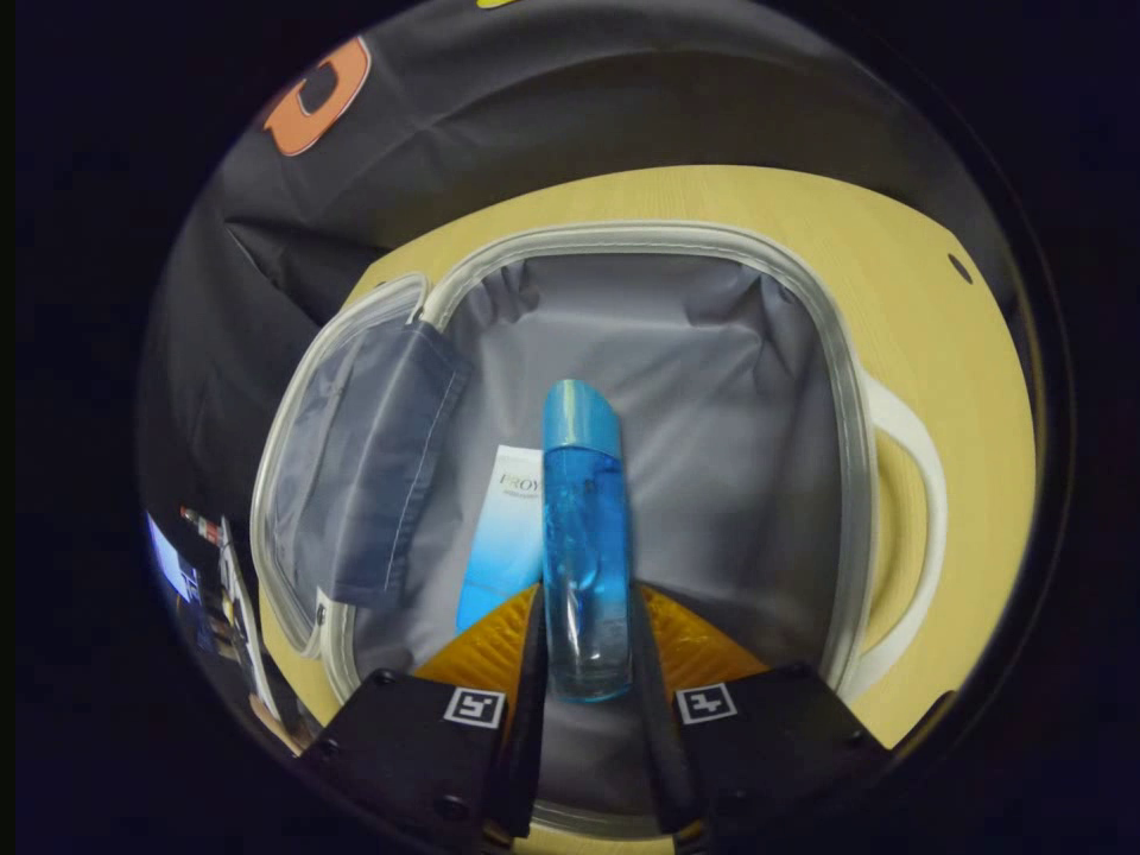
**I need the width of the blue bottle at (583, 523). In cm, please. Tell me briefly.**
Measured across, the blue bottle at (583, 523) comes to 3.7cm.

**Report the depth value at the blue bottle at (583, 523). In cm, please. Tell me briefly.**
The distance between the lens and the blue bottle at (583, 523) is 15.9cm.

